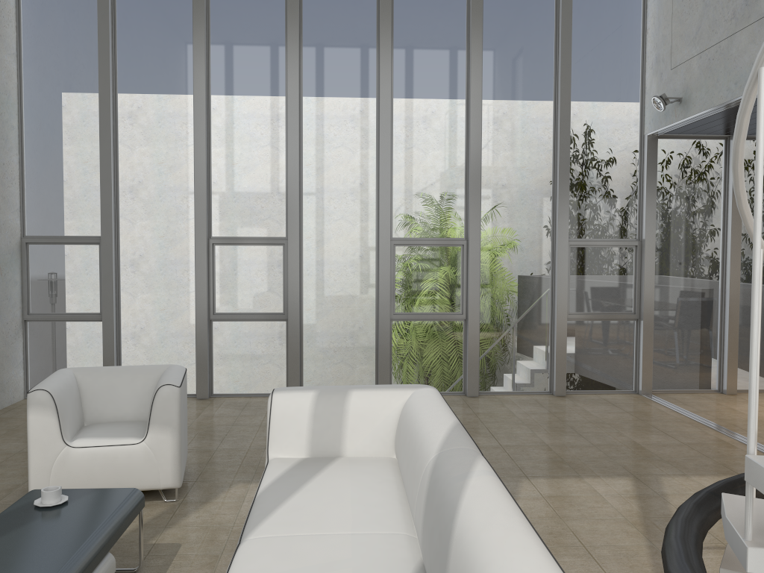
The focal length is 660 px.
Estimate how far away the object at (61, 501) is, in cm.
281.1
